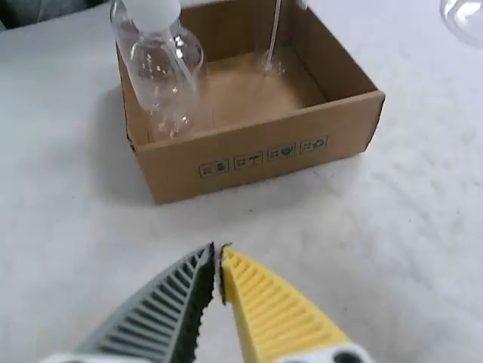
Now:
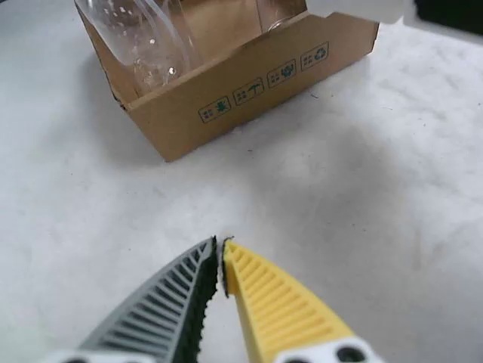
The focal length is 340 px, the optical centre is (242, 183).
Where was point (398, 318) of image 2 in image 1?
out of view
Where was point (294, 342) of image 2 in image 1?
on the gripper
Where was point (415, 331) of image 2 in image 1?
out of view
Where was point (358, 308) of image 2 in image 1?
out of view
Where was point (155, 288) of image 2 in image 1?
on the gripper
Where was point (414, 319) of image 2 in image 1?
out of view
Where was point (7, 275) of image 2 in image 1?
out of view
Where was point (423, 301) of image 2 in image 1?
out of view
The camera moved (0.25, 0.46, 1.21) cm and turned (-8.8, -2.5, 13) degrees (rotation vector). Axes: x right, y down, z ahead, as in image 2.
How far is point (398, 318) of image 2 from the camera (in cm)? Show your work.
Match in image 1: out of view, so can't triangulate
Depth by eye ~ 15.8 cm
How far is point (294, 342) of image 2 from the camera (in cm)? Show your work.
Match in image 1: it moves with the camera, so can't triangulate
Depth by eye ~ 8.2 cm
